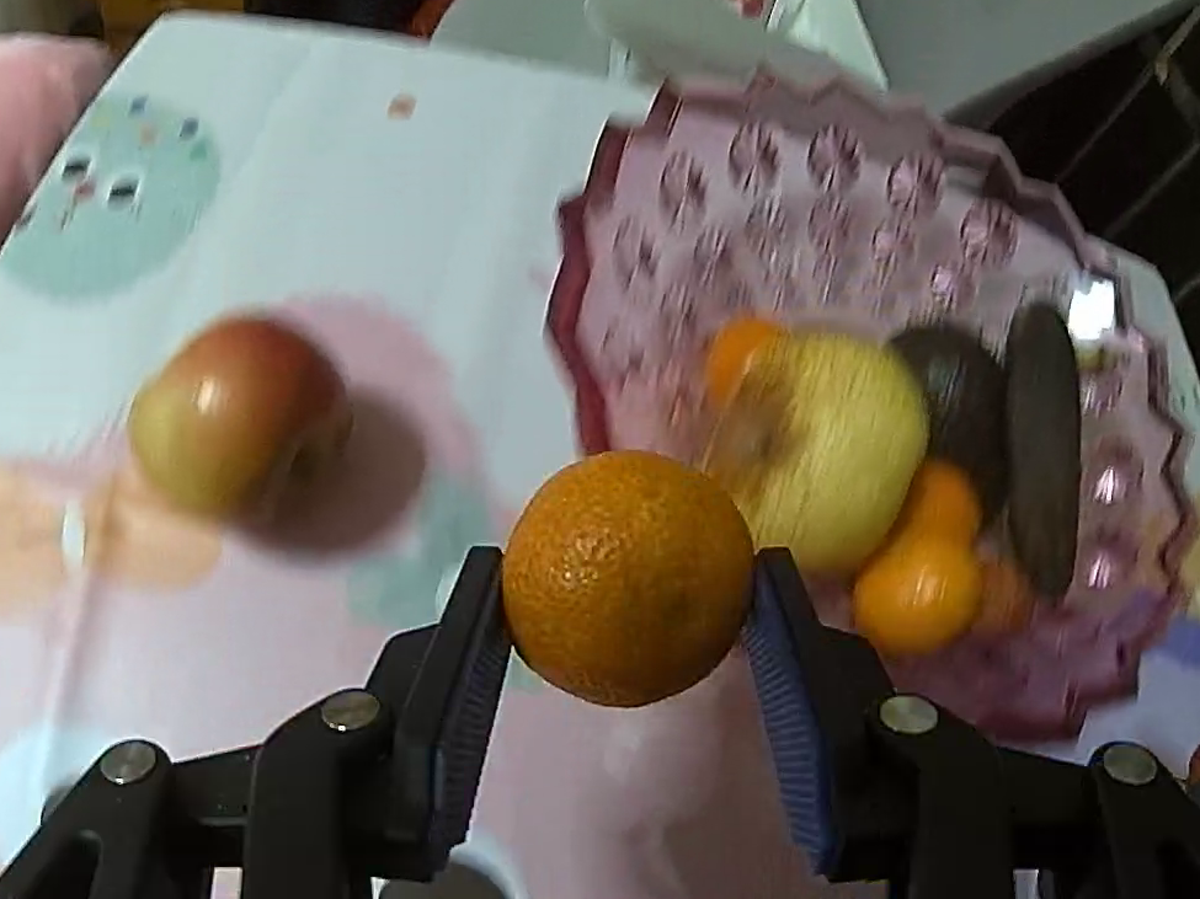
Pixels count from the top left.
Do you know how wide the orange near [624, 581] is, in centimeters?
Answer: 3.6 cm.
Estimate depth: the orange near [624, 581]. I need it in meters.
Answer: 0.099 m.
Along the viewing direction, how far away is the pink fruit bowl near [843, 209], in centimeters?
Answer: 32.7 cm.
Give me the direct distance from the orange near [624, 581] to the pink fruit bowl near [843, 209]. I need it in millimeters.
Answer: 271 mm.
